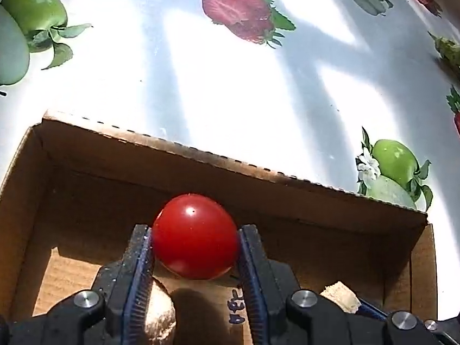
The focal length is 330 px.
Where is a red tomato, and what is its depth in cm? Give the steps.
Position in the image: (196, 241)
Edges: (152, 236), (237, 236)
Span in the image = 237 − 152 = 85 px
Actual span ≈ 2.9 cm
Depth = focal length × actual span / span in the image = 330 × 2.9 / 85 = 11.3 cm
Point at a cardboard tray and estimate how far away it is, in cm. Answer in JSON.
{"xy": [75, 192], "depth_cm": 14.5}
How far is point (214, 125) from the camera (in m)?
0.185
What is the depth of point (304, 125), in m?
0.202
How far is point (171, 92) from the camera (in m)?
0.188
